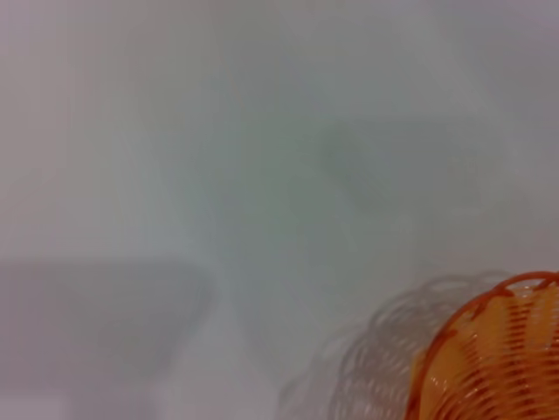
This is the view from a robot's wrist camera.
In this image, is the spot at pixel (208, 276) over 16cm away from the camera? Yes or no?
Yes

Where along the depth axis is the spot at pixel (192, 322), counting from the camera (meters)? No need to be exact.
0.23m

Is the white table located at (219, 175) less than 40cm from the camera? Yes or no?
Yes

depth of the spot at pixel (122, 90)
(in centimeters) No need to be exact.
26cm

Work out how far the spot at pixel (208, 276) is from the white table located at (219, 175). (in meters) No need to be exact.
0.05m

